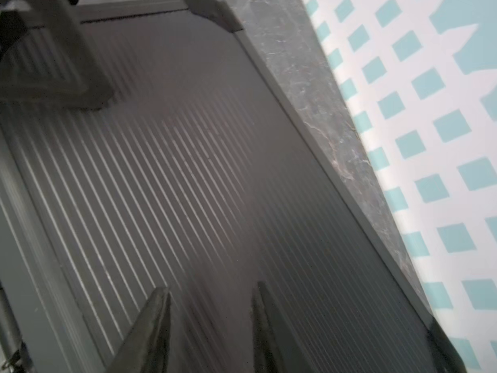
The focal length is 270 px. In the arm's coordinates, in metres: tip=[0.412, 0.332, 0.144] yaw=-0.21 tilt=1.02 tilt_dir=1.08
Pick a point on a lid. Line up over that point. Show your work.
Lid: at (183, 151)
Where the gripper would land: (176, 309)
Gap right in the picture: about -0.002 m
Gap up in the picture: about 0.077 m
Picture right, in the arm's axes = (cos(yaw), sin(yaw)) = (cos(-0.21), sin(-0.21)) = (0.978, -0.208)
Picture up, in the arm's axes = (-sin(yaw), cos(yaw)) = (0.208, 0.978)
Move = gap right * picture right + gap up * picture up = -0.002 * (0.978, -0.208) + 0.077 * (0.208, 0.978) = (0.014, 0.076) m
Goal = tip + move = (0.412, 0.332) + (0.014, 0.076) = (0.426, 0.408) m
Length of the move = sqrt(0.014^2 + 0.076^2) = 0.077 m
Lined up already (within 0.02 m)? 0.077 >= 0.02, so no
